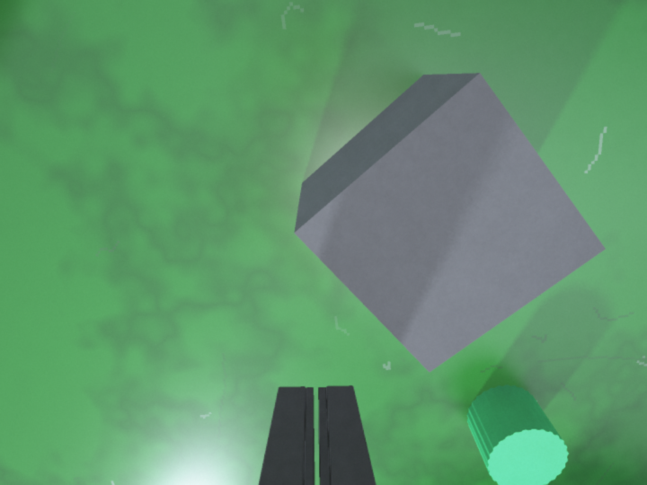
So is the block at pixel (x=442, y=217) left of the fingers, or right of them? Right
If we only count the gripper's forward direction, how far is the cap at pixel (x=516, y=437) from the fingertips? Approximately 1.1 inches
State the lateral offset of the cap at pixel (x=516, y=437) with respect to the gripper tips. 2.2 inches to the right
